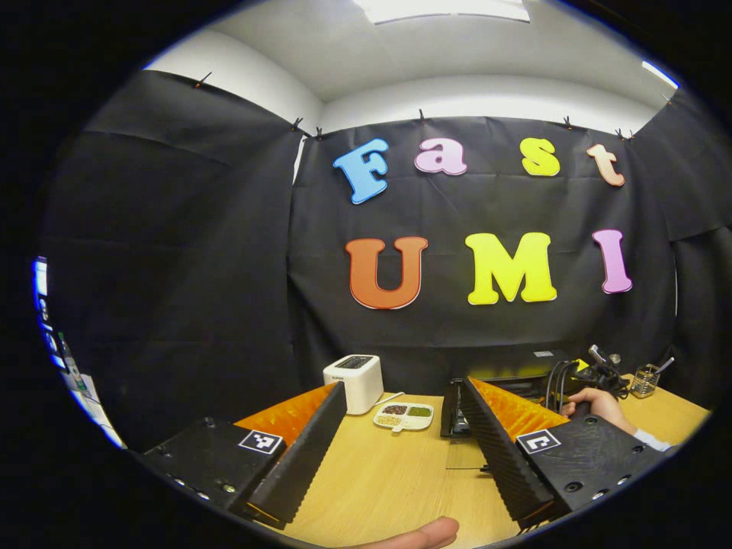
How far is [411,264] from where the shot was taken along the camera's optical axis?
36.80 inches

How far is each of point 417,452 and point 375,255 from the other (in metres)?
0.798

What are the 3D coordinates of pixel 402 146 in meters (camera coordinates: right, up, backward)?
(0.147, 0.700, -1.011)

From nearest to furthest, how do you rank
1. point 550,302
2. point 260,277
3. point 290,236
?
1. point 550,302
2. point 260,277
3. point 290,236

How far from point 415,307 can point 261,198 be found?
829mm

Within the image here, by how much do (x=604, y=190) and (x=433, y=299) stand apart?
1.034 metres

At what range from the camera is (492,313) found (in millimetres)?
811

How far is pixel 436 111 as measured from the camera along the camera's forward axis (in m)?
1.006

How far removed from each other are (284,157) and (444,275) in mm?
991

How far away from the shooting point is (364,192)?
1.044m

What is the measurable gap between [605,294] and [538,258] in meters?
0.369

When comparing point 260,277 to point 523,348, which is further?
point 260,277

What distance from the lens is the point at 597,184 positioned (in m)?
0.665

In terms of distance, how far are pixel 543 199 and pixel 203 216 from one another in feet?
4.456

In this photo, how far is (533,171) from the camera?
80.9 centimetres

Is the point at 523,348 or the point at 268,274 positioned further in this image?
the point at 268,274

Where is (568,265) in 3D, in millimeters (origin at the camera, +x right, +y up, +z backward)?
(797, 45, -724)

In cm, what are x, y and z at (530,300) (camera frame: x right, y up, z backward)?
(62.0, -11.4, -77.0)

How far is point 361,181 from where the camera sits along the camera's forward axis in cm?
105.3

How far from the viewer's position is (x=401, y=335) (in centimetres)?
90.2

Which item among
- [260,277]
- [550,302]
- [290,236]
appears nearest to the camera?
[550,302]

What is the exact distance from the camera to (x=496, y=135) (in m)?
0.868

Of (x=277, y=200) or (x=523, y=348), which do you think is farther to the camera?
(x=277, y=200)
